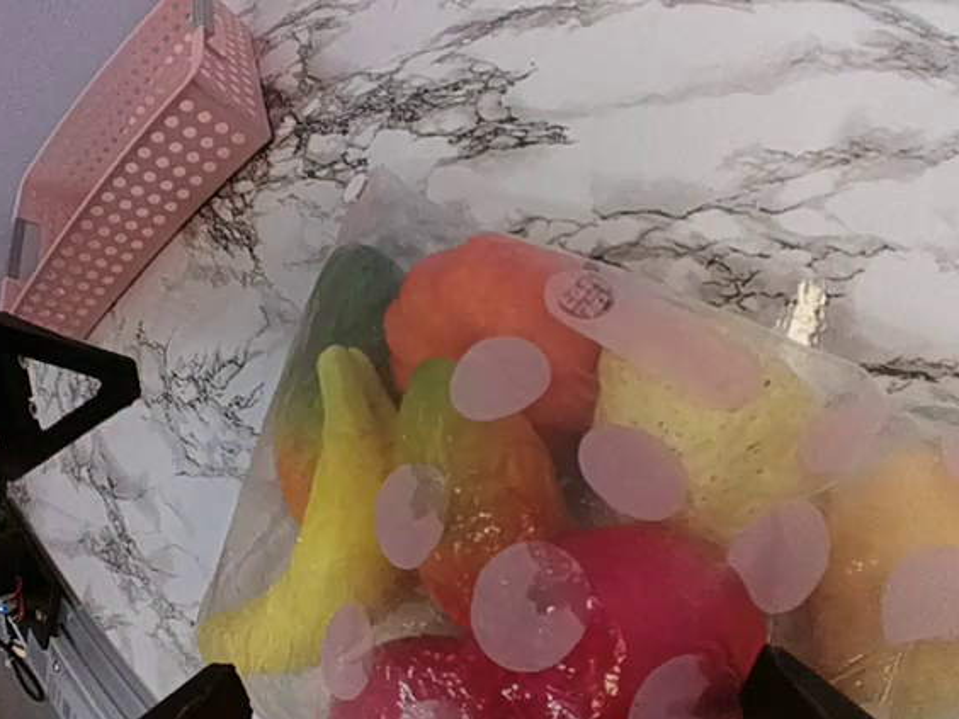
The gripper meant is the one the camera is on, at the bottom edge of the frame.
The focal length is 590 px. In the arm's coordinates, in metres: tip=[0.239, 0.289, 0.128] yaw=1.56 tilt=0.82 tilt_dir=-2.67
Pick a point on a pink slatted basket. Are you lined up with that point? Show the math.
Pink slatted basket: at (170, 118)
Where the gripper would land, going straight down: (514, 688)
Error right in the picture: about -0.243 m
Error up in the picture: about 0.275 m
Picture right, in the arm's axes = (cos(yaw), sin(yaw)) = (cos(1.56), sin(1.56)) = (0.011, 1.000)
Picture up, in the arm's axes = (-sin(yaw), cos(yaw)) = (-1.000, 0.011)
Move = error right * picture right + error up * picture up = -0.243 * (0.011, 1.000) + 0.275 * (-1.000, 0.011) = (-0.278, -0.240) m
Goal = tip + move = (0.239, 0.289) + (-0.278, -0.240) = (-0.039, 0.049) m
Length of the move = sqrt((-0.278)^2 + (-0.240)^2) = 0.367 m
Lined up (within 0.02 m)? 0.367 >= 0.02, so no
